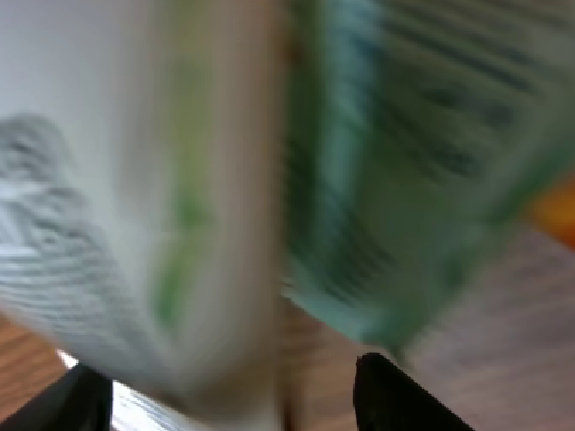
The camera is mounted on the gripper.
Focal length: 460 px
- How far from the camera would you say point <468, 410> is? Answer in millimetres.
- About 136 millimetres
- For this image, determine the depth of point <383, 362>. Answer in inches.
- About 3.5 inches
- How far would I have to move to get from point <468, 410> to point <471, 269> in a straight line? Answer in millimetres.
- About 48 millimetres
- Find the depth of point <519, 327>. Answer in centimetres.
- About 12.0 centimetres
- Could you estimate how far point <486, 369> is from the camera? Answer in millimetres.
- About 128 millimetres
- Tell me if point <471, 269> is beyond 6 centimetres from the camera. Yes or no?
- Yes
